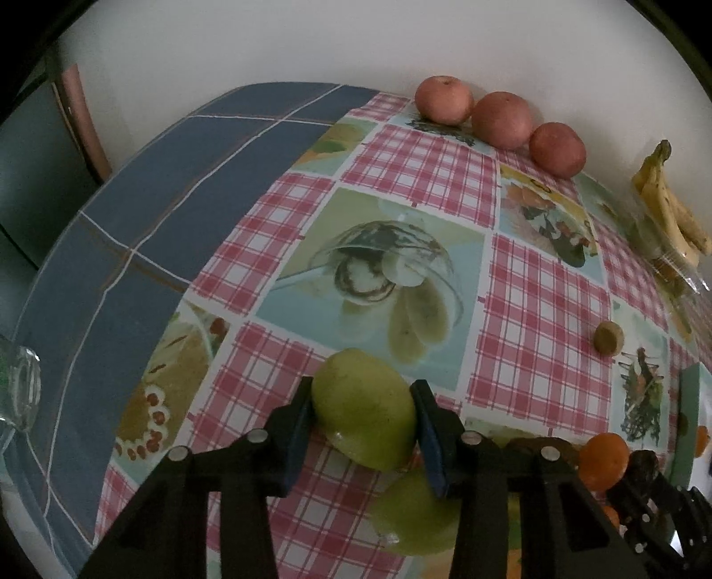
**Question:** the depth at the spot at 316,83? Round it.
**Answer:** 33 centimeters

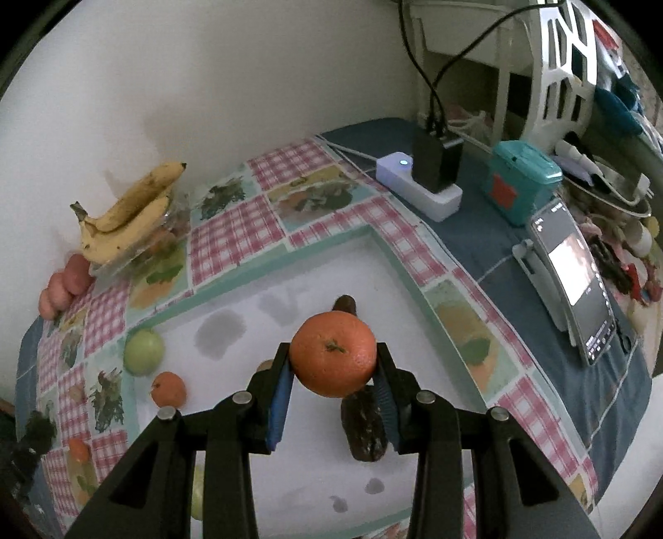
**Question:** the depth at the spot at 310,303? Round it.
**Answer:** 23 centimeters

